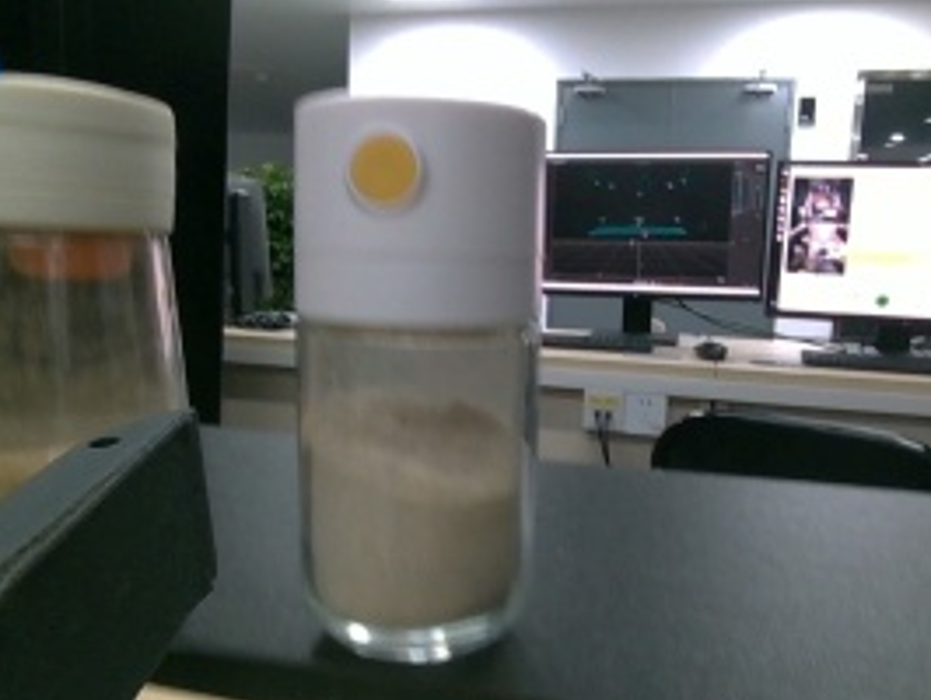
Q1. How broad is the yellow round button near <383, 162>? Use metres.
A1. 0.015 m

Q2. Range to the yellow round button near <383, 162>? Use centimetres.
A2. It's 16.8 cm away.

